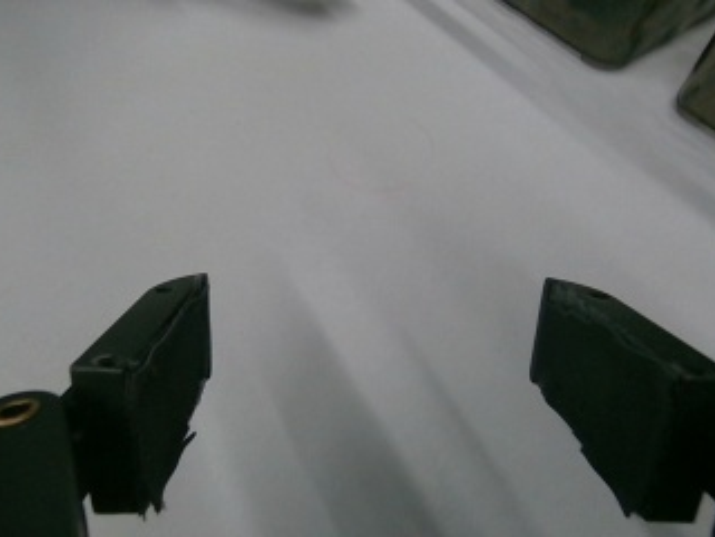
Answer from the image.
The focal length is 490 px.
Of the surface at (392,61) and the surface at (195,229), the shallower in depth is the surface at (195,229).
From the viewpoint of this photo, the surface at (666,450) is 6.9 centimetres away.
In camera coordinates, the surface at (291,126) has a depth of 18.9 centimetres.
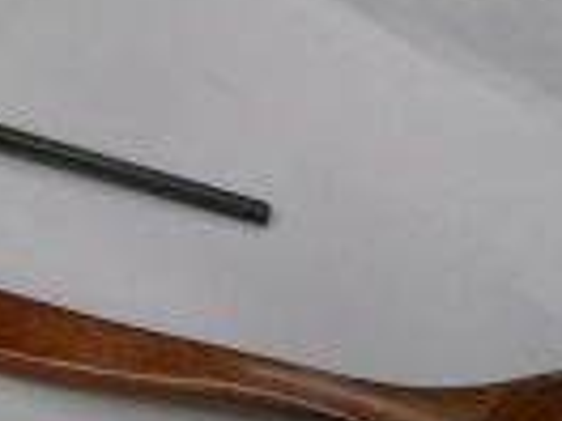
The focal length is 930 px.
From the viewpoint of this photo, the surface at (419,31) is 22.1 centimetres away.
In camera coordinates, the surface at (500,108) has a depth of 20.2 centimetres.
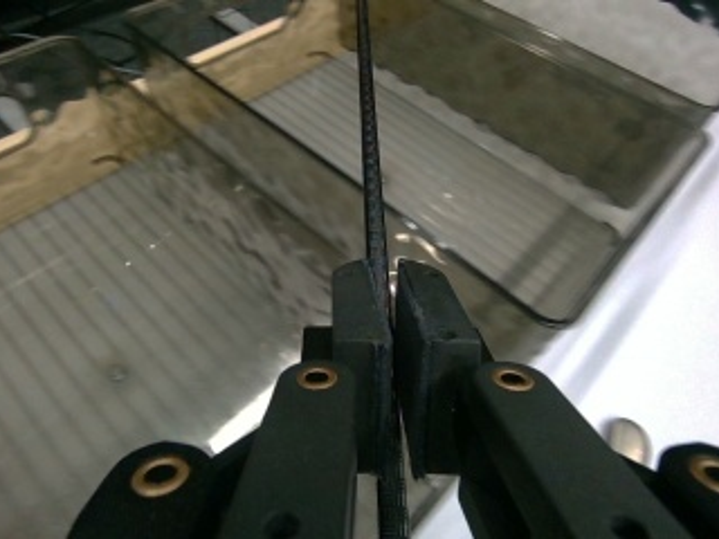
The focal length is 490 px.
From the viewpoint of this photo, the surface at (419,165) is 31.5 centimetres away.
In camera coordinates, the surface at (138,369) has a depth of 21.6 centimetres.
